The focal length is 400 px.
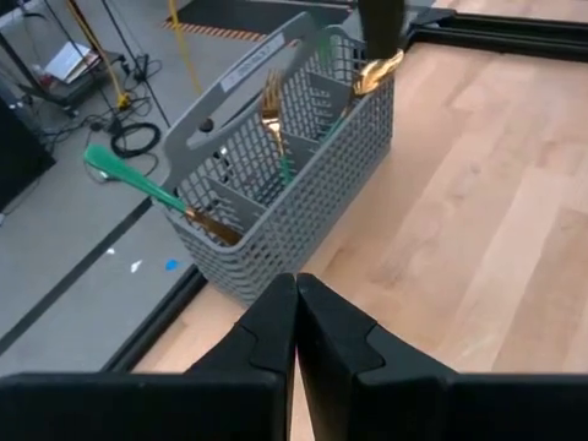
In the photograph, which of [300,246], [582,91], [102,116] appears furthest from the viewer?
[102,116]

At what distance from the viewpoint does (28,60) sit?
2675mm

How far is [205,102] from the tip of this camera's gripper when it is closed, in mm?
299

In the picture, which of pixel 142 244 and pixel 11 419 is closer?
pixel 11 419

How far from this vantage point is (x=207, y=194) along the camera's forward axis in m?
0.407

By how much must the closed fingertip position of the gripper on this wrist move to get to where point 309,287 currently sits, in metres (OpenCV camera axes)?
(0.002, -0.004, -0.014)

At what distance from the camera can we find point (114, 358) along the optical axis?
0.413 meters

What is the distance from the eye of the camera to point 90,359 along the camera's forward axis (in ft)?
4.489

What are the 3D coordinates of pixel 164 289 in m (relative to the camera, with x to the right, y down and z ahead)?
(-0.504, 0.270, 1.507)

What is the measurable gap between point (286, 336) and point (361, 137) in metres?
0.423

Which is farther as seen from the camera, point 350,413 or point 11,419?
point 350,413

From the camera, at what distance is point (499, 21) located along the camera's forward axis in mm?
685

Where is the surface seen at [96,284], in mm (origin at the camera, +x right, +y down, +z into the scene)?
(-819, 267, 1576)

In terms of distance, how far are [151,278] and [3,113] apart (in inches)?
47.78

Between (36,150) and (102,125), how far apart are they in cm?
39.8

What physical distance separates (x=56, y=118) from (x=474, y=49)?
2.579 metres

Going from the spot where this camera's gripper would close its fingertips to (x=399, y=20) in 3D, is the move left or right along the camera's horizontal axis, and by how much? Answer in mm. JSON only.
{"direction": "right", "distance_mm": 60}

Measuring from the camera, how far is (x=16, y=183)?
6.635 ft

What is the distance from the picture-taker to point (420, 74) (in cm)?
66.7

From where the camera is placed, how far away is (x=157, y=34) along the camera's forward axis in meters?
2.963

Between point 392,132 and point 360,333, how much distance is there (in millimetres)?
555

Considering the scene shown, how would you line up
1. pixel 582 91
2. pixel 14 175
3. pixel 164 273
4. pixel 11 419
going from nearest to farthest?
pixel 11 419
pixel 582 91
pixel 164 273
pixel 14 175

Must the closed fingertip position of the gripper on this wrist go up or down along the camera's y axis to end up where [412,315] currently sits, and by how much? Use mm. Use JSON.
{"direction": "down", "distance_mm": 77}

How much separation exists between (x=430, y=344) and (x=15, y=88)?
279.7 cm

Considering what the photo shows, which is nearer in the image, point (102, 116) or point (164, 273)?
point (164, 273)

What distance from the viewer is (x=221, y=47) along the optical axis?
2644mm

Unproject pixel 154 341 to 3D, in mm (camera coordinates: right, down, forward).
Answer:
(-159, 138, 440)
